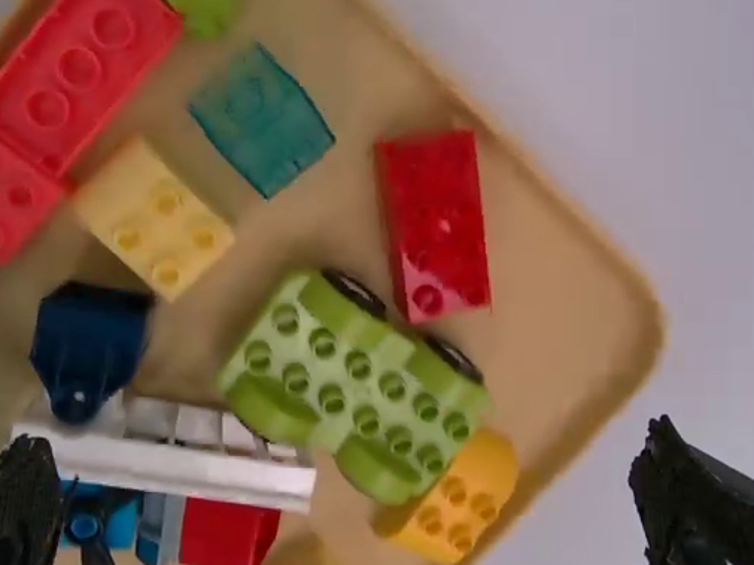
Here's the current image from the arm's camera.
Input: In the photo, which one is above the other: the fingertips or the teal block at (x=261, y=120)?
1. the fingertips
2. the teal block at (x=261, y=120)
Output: 2.
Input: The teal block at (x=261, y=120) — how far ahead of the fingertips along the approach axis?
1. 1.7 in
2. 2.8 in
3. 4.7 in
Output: 3.
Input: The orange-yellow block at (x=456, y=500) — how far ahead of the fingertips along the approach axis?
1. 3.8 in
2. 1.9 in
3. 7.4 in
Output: 1.
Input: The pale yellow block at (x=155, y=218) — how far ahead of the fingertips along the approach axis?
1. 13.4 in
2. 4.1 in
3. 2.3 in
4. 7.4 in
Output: 2.
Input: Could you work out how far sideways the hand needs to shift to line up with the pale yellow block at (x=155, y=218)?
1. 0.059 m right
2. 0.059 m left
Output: 2.
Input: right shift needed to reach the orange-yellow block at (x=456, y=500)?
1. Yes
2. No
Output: 1.
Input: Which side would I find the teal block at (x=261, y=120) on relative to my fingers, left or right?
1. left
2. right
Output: 1.
